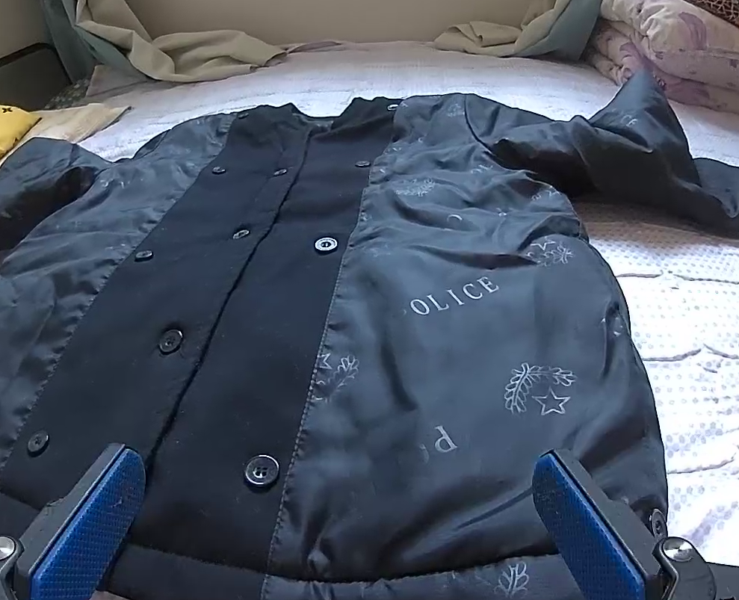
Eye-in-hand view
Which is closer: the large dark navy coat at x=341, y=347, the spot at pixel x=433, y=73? large dark navy coat at x=341, y=347
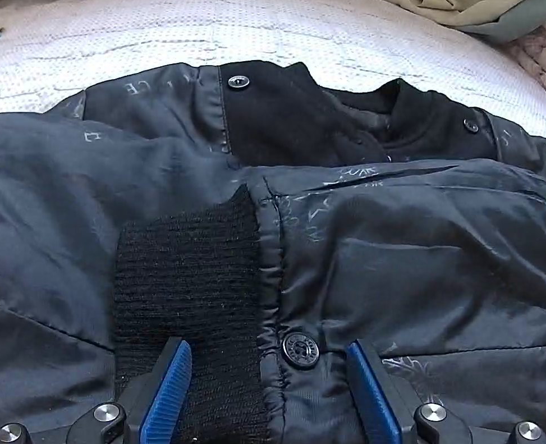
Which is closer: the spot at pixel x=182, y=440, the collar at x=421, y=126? spot at pixel x=182, y=440
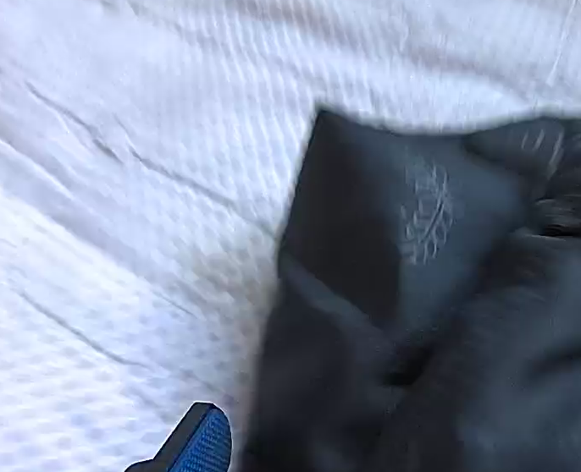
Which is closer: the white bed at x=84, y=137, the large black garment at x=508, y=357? large black garment
